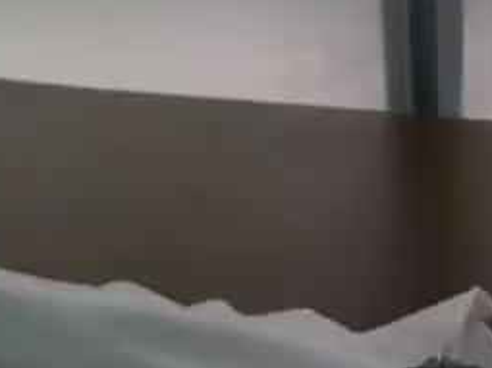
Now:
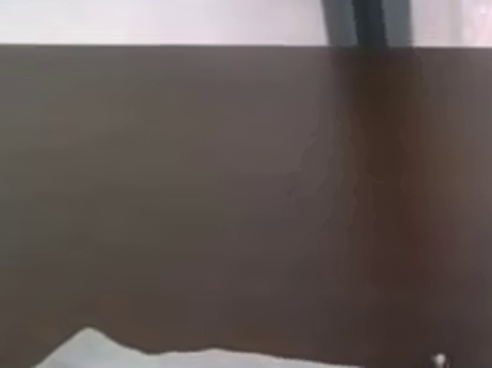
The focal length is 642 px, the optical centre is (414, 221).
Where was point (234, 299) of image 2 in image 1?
[297, 304]
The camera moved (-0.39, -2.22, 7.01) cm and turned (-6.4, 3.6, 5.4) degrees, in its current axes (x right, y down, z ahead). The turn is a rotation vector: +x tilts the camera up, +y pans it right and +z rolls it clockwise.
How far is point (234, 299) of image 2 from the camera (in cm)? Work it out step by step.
Same point in image 1: (297, 304)
Lens distortion: small
Corrected for the turn = (297, 304) rotated by (6.4, -3.6, -5.4) degrees = (261, 245)
Disparity in y = 245 - 299 = -54 px
Pixels from centre = 245 - 221 = 24 px
Depth = (focal length · move down - pixels from centre · move ahead) / disparity = (642 · (-2.22) - 24 · 7.01) / (-54) = (-1425.24 - 168.24) / (-54) = -1593.48 / (-54) = 29.5 cm
